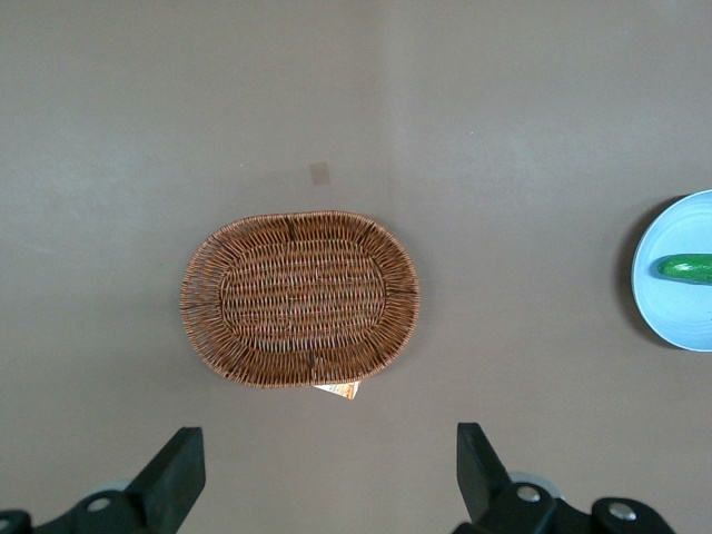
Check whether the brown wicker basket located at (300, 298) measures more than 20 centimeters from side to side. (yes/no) yes
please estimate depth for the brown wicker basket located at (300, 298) 57.5 centimeters
